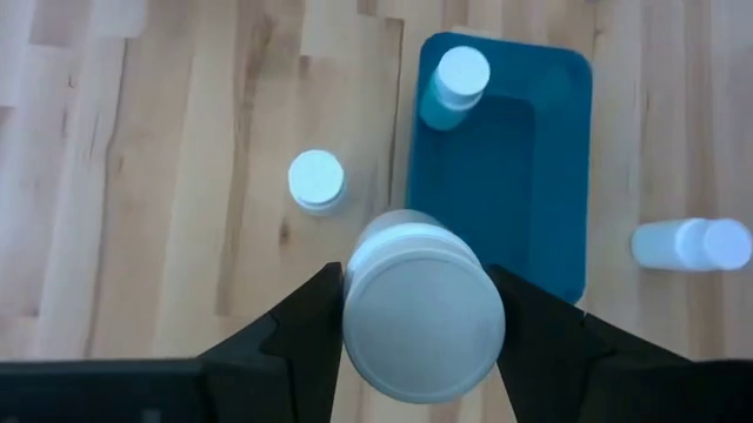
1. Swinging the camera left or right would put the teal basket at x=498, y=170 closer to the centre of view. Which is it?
Right
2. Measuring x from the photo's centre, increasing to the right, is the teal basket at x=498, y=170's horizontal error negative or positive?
Positive
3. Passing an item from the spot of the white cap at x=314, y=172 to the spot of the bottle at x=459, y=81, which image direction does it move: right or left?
Right
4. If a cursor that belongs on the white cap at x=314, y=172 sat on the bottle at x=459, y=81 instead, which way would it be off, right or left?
Right
